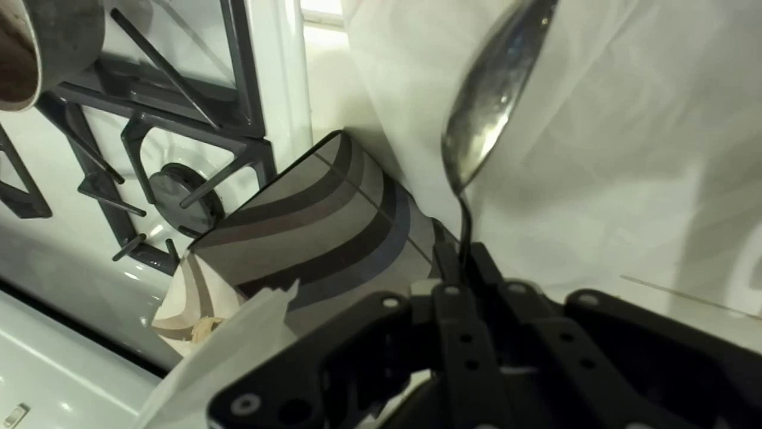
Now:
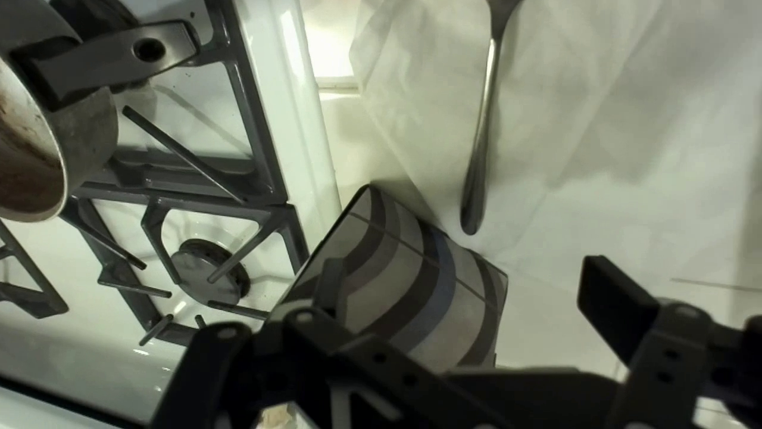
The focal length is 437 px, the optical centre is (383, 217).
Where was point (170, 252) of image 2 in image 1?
[149, 171]
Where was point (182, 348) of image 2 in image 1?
[153, 270]
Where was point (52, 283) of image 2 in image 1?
[38, 186]
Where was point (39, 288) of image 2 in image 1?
[25, 189]
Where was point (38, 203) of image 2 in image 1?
[18, 93]
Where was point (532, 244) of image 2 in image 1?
[491, 218]
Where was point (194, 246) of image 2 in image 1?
[174, 170]
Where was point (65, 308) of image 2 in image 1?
[49, 213]
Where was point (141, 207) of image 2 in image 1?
[125, 120]
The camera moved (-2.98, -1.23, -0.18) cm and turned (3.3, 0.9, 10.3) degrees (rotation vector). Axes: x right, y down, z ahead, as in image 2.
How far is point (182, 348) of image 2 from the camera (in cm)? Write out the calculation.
In image 1: (153, 270)
Lens distortion: small
With the camera's turn undone = (153, 270) rotated by (-3.3, -0.9, -10.3) degrees = (157, 338)
Shift in x = 157 - 182 = -25 px
Pixels from centre = 157 - 383 = -226 px
Depth = (focal length · move right - pixels from centre · move ahead) / shift = (437 · (-2.98) - (-226) · (-0.18)) / (-25) = (-1302.26 - 40.68) / (-25) = -1342.94 / (-25) = 53.7 cm
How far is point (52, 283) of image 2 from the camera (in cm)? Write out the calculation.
In image 1: (38, 186)
Lens distortion: small
With the camera's turn undone = (38, 186) rotated by (-3.3, -0.9, -10.3) degrees = (28, 274)
Shift in x = 28 - 52 = -24 px
Pixels from centre = 28 - 383 = -355 px
Depth = (focal length · move right - pixels from centre · move ahead) / shift = (437 · (-2.98) - (-355) · (-0.18)) / (-24) = (-1302.26 - 63.9) / (-24) = -1366.16 / (-24) = 56.9 cm
